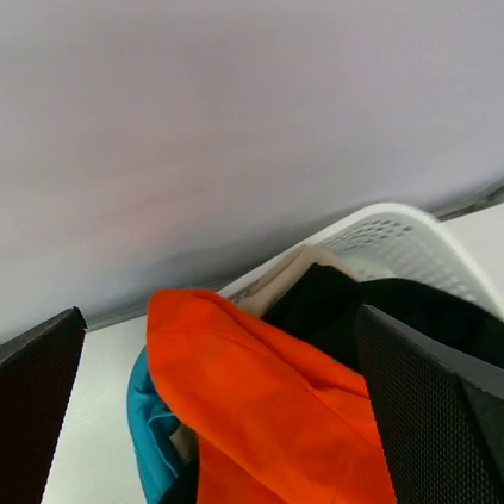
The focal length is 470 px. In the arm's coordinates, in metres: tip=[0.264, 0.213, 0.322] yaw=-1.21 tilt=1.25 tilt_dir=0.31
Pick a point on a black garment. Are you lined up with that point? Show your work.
Black garment: at (442, 311)
Where the gripper would land if lowered vertically: (176, 382)
Error right in the image: about 0.224 m
Error up in the image: about 0.064 m
Image right, in the arm's axes = (cos(yaw), sin(yaw)) = (cos(-1.21), sin(-1.21)) = (0.353, -0.936)
Image up, in the arm's axes = (-sin(yaw), cos(yaw)) = (0.936, 0.353)
Move = error right * image right + error up * image up = 0.224 * (0.353, -0.936) + 0.064 * (0.936, 0.353) = (0.139, -0.187) m
Goal = tip + move = (0.264, 0.213) + (0.139, -0.187) = (0.403, 0.026) m
Distance to move = sqrt(0.139^2 + (-0.187)^2) = 0.233 m
Lined up (within 0.02 m)? 0.233 >= 0.02, so no
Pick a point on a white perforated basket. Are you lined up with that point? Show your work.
White perforated basket: at (410, 241)
Where the gripper would land if lowered vertically: (176, 382)
Error right in the image: about 0.245 m
Error up in the image: about 0.157 m
Image right, in the arm's axes = (cos(yaw), sin(yaw)) = (cos(-1.21), sin(-1.21)) = (0.353, -0.936)
Image up, in the arm's axes = (-sin(yaw), cos(yaw)) = (0.936, 0.353)
Move = error right * image right + error up * image up = 0.245 * (0.353, -0.936) + 0.157 * (0.936, 0.353) = (0.233, -0.174) m
Goal = tip + move = (0.264, 0.213) + (0.233, -0.174) = (0.497, 0.039) m
Distance to move = sqrt(0.233^2 + (-0.174)^2) = 0.291 m
Lined up (within 0.02 m)? 0.291 >= 0.02, so no
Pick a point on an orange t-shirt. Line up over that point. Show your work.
Orange t-shirt: at (279, 437)
Where the gripper would land if lowered vertically: (176, 382)
Error right in the image: about 0.058 m
Error up in the image: about -0.036 m
Image right, in the arm's axes = (cos(yaw), sin(yaw)) = (cos(-1.21), sin(-1.21)) = (0.353, -0.936)
Image up, in the arm's axes = (-sin(yaw), cos(yaw)) = (0.936, 0.353)
Move = error right * image right + error up * image up = 0.058 * (0.353, -0.936) + (-0.036) * (0.936, 0.353) = (-0.013, -0.067) m
Goal = tip + move = (0.264, 0.213) + (-0.013, -0.067) = (0.251, 0.146) m
Distance to move = sqrt((-0.013)^2 + (-0.067)^2) = 0.068 m
Lined up before the move (within 0.02 m)? 0.068 >= 0.02, so no
